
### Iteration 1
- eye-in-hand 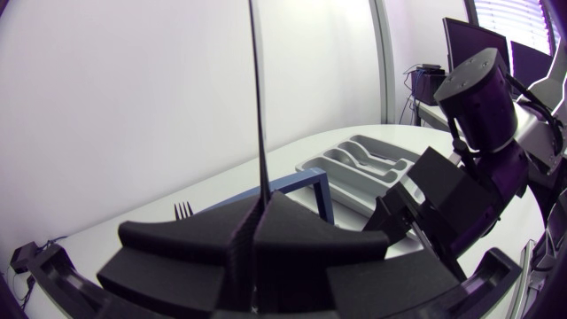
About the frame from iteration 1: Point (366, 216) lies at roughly 0.374 m from the camera.

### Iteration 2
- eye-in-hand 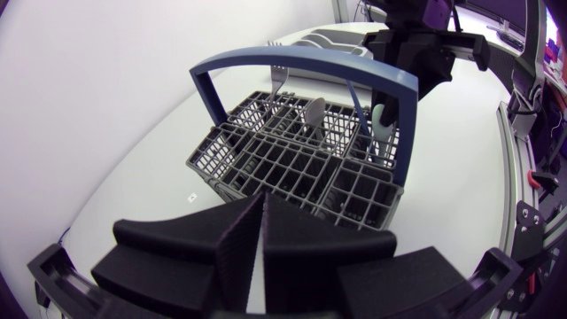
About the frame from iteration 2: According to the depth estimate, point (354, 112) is 0.205 m from the camera.
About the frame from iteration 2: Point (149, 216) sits 0.334 m from the camera.
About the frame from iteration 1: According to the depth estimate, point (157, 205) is 0.545 m from the camera.
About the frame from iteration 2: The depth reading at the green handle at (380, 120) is 0.163 m.
